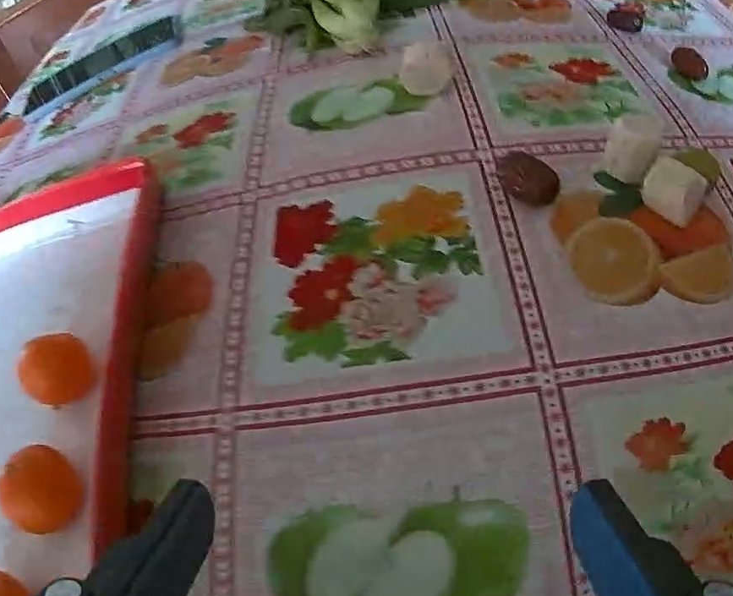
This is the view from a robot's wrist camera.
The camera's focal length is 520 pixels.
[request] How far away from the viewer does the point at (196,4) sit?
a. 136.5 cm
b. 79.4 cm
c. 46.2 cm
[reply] c.
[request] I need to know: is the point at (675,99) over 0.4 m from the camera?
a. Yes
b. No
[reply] b.
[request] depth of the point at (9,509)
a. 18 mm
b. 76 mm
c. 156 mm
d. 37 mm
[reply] c.
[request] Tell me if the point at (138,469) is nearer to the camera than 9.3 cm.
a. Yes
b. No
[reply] b.
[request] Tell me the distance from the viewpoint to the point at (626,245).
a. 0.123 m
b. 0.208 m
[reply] b.
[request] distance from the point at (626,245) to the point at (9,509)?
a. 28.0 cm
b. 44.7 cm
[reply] a.
